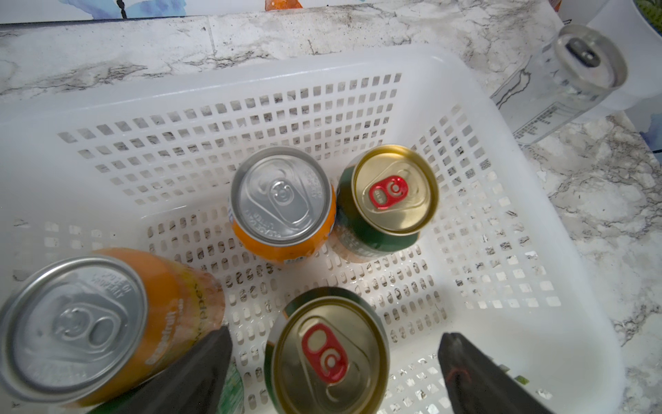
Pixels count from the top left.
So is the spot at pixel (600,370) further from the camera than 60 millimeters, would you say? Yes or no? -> yes
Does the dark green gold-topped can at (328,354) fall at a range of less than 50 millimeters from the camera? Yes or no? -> no
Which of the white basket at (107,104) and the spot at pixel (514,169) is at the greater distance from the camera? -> spot at pixel (514,169)
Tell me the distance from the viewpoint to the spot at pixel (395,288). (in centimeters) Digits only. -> 23.7
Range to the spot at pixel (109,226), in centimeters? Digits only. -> 19.7
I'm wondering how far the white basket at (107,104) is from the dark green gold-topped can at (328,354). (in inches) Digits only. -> 7.4
